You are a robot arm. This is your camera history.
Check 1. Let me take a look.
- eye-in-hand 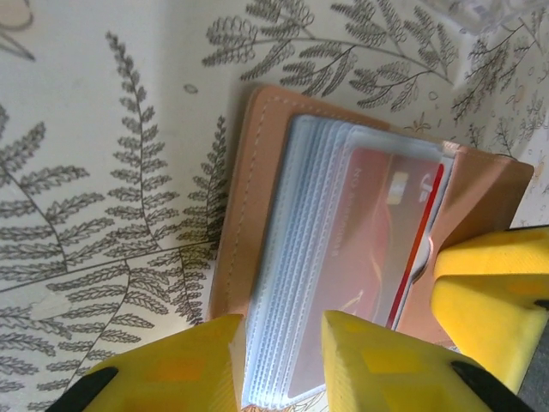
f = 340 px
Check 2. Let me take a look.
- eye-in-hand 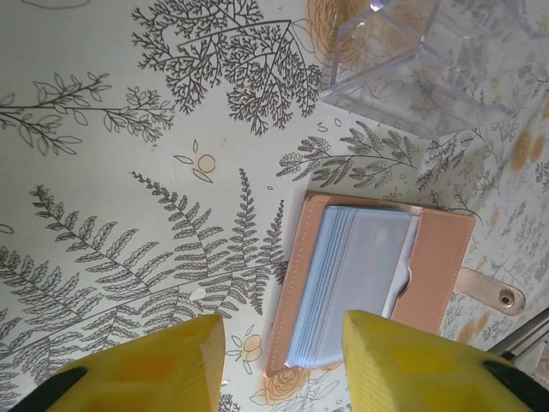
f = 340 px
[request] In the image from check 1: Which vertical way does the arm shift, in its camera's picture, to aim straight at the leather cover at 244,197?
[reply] Up.
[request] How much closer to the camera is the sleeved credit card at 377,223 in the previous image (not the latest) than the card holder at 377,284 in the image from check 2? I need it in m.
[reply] 0.092 m.
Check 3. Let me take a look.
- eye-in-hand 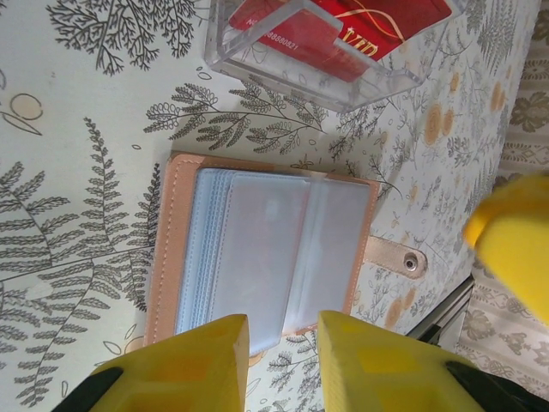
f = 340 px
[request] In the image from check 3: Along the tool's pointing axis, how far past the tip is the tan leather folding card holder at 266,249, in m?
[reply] ~0.068 m.
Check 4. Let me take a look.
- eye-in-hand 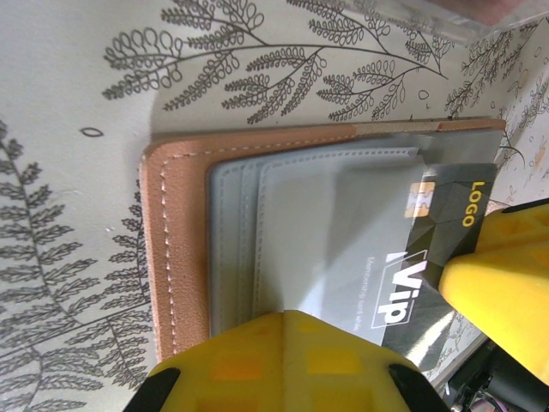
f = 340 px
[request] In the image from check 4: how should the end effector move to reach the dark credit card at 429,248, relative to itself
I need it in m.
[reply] 0.048 m to the right, 0.011 m up, 0.024 m forward.
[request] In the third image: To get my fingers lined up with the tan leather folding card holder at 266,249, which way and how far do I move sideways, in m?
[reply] 0.007 m to the left.
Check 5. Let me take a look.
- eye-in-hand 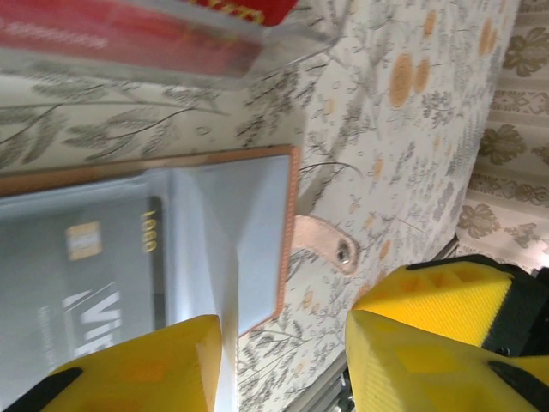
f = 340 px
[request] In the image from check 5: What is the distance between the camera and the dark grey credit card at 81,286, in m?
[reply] ~0.104 m.
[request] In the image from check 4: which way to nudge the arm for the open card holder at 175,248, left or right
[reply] Left.
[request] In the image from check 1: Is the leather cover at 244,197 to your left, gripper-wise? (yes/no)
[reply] Yes.
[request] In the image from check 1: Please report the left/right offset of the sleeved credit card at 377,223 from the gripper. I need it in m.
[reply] 0.031 m to the right.
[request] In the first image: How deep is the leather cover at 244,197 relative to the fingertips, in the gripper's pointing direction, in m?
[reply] ~0.010 m.
